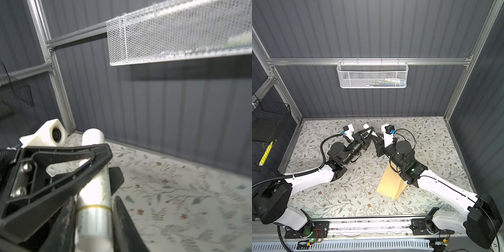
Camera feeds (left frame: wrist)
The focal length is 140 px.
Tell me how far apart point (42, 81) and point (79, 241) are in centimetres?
75.7

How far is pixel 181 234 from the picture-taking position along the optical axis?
38.0 cm

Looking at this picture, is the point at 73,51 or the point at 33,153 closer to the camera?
the point at 33,153

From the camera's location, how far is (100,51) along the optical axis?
0.55 metres

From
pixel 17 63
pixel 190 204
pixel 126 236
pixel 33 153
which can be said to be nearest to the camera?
pixel 126 236

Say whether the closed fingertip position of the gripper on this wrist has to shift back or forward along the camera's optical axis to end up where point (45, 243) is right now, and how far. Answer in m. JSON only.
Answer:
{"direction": "back", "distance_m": 0.039}

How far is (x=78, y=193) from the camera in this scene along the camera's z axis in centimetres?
9.5

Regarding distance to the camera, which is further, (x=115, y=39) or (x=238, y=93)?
(x=238, y=93)

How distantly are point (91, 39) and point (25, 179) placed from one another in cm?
58.1

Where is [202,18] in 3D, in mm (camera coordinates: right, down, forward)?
(154, -211, 334)

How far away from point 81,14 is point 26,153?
59.7 centimetres

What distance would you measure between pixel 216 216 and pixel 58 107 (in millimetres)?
772

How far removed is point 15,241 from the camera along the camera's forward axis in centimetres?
7.3

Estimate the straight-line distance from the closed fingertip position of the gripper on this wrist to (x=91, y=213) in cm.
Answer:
0.9

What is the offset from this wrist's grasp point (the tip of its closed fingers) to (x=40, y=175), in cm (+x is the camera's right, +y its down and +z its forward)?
(-4.7, -1.1, 1.0)

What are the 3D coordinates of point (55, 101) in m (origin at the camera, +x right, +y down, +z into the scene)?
(-0.403, -0.131, 0.744)

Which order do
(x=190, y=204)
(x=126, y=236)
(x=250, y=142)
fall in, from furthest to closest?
(x=250, y=142) > (x=190, y=204) > (x=126, y=236)

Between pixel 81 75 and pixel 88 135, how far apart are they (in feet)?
1.94

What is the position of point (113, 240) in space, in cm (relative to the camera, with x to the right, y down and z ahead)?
(-0.8, 6.1, 8.2)

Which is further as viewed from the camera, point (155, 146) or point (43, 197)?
point (155, 146)

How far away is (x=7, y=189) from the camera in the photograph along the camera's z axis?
81 millimetres

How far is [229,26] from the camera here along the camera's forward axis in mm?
326

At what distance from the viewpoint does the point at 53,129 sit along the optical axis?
17.2 cm

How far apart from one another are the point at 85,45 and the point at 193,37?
16.03 inches

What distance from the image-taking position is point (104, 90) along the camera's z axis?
2.080 feet

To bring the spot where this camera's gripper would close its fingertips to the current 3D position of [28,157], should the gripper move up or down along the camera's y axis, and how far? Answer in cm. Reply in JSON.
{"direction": "up", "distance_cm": 2.2}

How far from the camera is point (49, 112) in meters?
0.71
